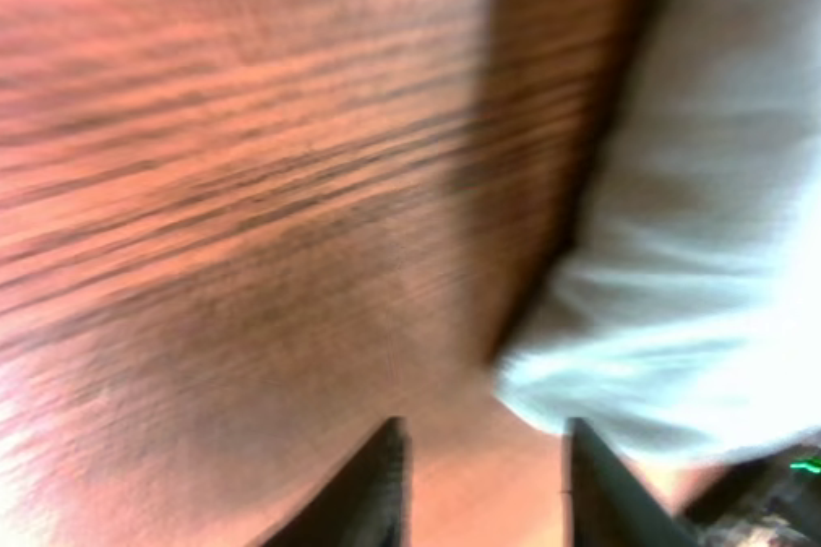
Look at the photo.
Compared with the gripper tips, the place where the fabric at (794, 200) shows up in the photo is higher.
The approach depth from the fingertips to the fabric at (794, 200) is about 0.009 m.
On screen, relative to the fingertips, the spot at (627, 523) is lower.
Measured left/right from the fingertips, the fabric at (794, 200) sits 0.050 m to the right.
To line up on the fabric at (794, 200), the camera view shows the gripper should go up.
